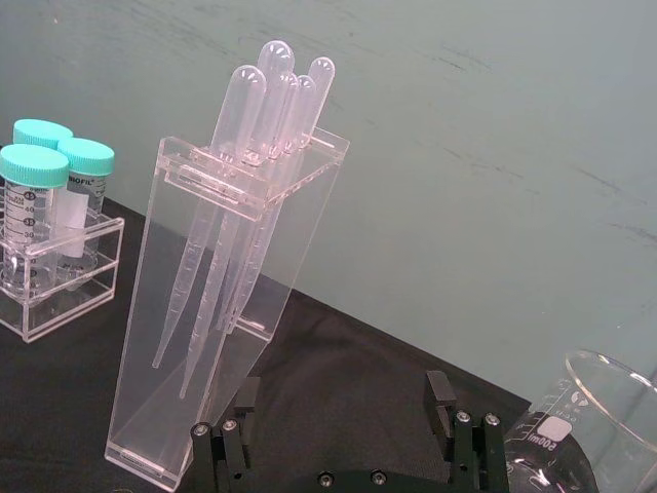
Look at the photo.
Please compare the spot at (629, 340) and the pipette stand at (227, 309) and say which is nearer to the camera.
The pipette stand at (227, 309)
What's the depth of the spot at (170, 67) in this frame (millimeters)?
~768 mm
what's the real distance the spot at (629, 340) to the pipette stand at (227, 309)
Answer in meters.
~0.801 m
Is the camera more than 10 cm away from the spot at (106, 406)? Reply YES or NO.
YES
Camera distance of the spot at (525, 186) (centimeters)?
~67.0 cm
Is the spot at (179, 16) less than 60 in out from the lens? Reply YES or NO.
YES
